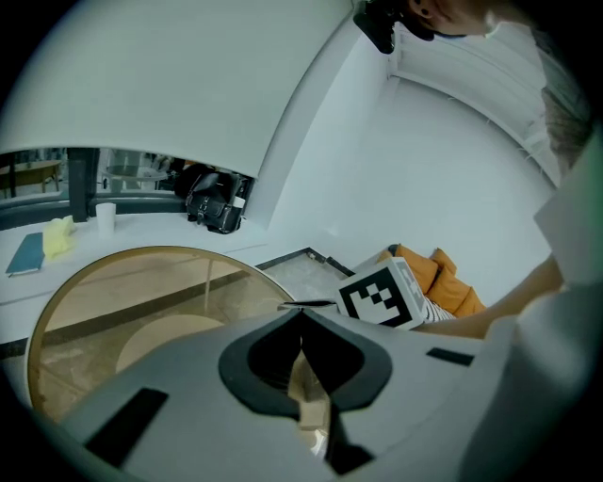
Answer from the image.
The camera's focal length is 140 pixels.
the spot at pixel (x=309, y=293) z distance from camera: 112.8 cm
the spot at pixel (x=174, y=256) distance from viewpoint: 33.6 cm
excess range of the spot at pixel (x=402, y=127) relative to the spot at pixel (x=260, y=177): 29.9 cm
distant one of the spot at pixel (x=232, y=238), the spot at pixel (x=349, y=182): the spot at pixel (x=349, y=182)
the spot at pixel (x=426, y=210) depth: 121.1 cm
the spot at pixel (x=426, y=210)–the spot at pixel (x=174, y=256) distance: 195.0 cm
